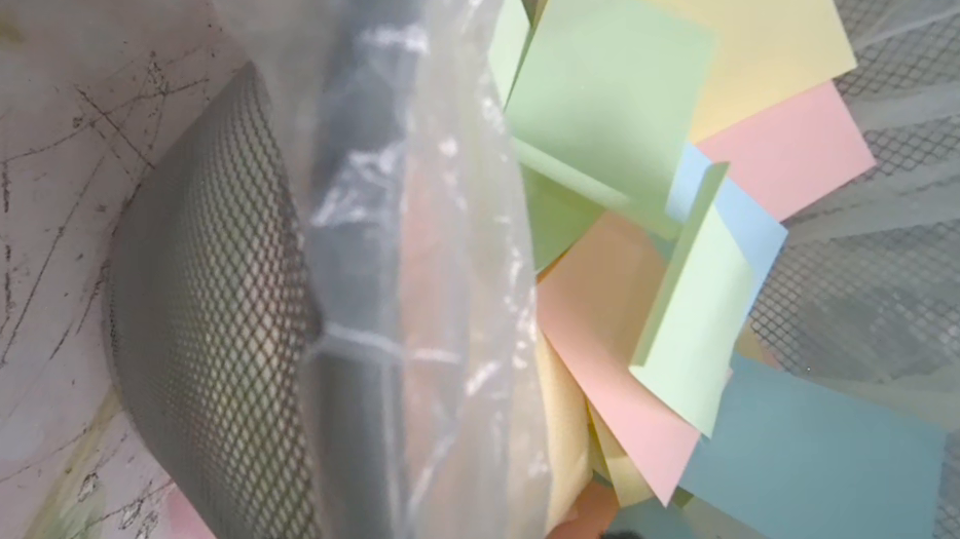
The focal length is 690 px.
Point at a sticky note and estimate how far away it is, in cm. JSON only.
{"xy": [821, 467], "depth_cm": 19.0}
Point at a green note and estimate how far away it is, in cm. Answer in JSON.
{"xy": [698, 317], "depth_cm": 17.7}
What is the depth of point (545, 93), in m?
0.190
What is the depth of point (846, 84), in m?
0.210
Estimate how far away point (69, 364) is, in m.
0.275
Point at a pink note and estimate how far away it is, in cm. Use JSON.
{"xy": [794, 151], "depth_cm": 21.2}
